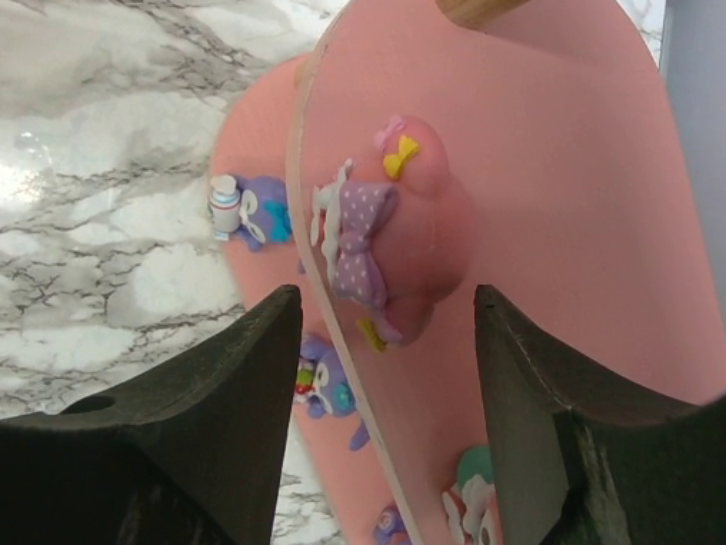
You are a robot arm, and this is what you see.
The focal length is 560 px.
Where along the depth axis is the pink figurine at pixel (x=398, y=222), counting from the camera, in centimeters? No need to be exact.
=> 18 cm.
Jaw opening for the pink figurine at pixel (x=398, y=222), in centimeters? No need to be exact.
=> 6 cm.
